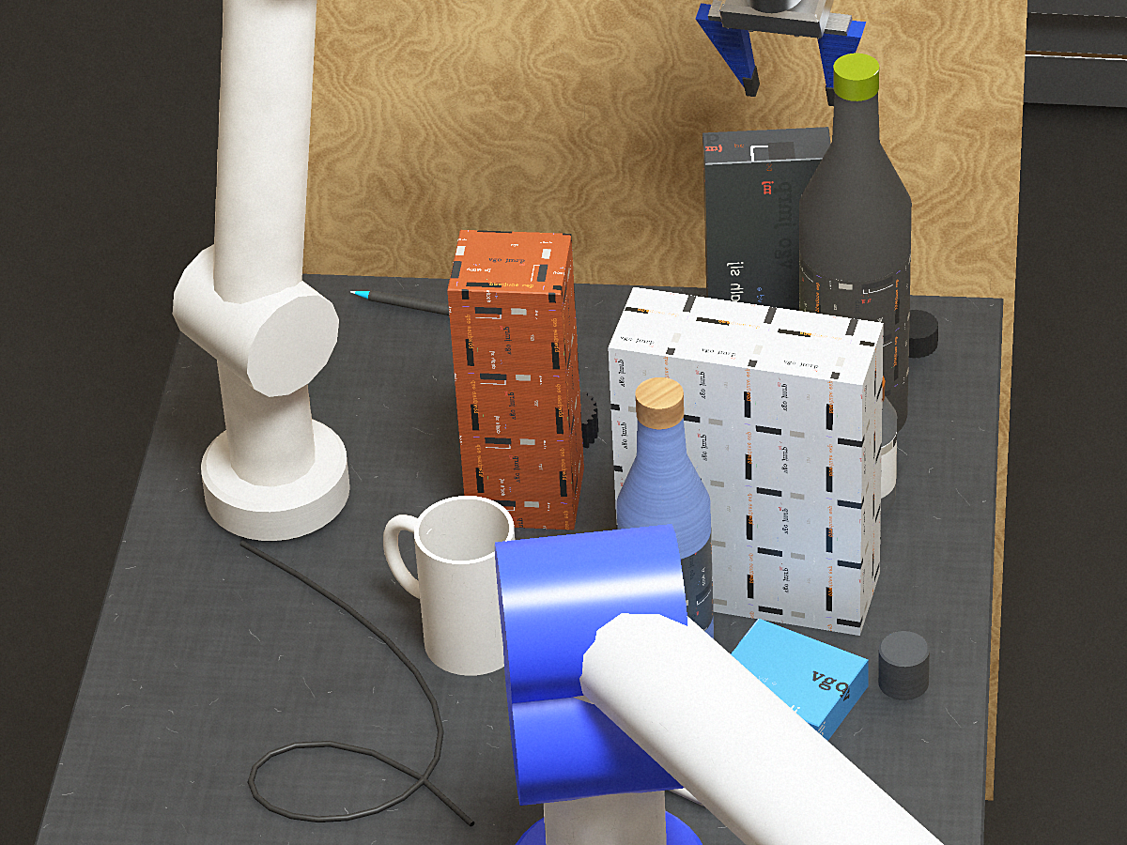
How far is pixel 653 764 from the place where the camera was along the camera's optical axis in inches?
88.20

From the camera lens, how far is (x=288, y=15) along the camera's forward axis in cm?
241.9

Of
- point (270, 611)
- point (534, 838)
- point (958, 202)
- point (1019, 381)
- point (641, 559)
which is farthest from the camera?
point (1019, 381)

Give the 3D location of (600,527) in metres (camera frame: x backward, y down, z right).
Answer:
(-2.649, 0.072, 0.025)

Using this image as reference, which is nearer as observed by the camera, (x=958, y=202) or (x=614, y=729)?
(x=614, y=729)

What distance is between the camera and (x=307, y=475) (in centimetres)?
265.0

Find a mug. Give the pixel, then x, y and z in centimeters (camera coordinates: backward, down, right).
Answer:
(455, 579), at (-248.9, 10.2, -6.9)

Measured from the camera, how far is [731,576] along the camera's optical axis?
255.4 cm

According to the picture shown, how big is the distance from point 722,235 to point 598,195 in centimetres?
48.7

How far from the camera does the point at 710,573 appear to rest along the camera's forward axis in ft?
8.17

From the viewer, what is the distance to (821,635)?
2.56 m

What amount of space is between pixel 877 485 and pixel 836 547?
5.5cm

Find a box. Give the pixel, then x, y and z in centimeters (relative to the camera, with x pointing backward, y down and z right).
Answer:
(517,374), at (-255.8, -3.2, -3.0)

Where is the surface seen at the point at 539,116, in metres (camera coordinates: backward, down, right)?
(-3.140, -0.249, -0.020)

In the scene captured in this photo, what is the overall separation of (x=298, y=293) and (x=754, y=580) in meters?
0.36

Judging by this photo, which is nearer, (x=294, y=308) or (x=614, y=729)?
(x=614, y=729)

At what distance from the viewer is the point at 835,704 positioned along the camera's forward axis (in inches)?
97.51

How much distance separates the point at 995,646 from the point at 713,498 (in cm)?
102.5

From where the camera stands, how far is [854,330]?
2.45 metres
